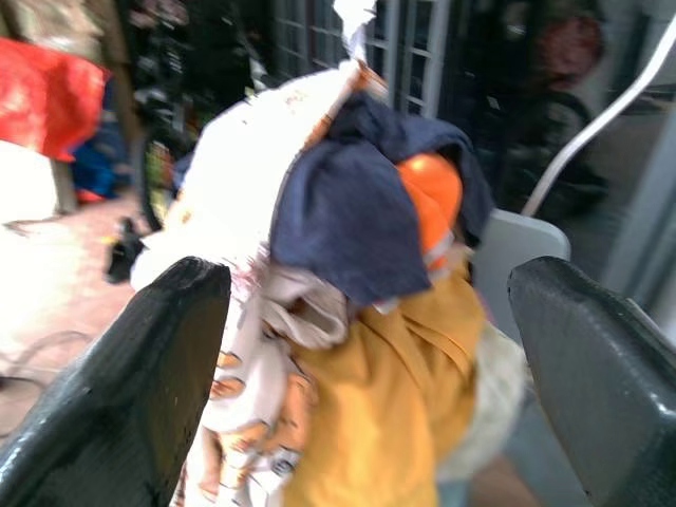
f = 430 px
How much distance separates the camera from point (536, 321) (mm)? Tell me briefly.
The image puts point (536, 321) at a depth of 92 mm.
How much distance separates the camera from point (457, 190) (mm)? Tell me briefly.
The image puts point (457, 190) at a depth of 314 mm.
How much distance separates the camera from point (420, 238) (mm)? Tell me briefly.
The image puts point (420, 238) at a depth of 281 mm.
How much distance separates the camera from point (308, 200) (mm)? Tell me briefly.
The image puts point (308, 200) at a depth of 249 mm.
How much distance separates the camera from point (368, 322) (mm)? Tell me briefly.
The image puts point (368, 322) at a depth of 299 mm.
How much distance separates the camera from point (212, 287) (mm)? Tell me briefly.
The image puts point (212, 287) at a depth of 88 mm.
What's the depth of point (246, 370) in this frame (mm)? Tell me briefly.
From the lens, point (246, 370) is about 230 mm away.
